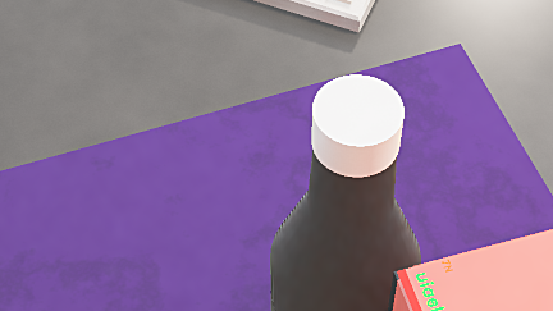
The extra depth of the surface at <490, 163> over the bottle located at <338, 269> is 0.230m.
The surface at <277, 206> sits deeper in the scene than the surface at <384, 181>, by 0.242m.
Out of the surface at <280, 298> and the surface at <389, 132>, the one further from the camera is the surface at <280, 298>.
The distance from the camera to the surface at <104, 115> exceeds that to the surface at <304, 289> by 0.240m.
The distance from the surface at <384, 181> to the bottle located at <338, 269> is 0.046m.
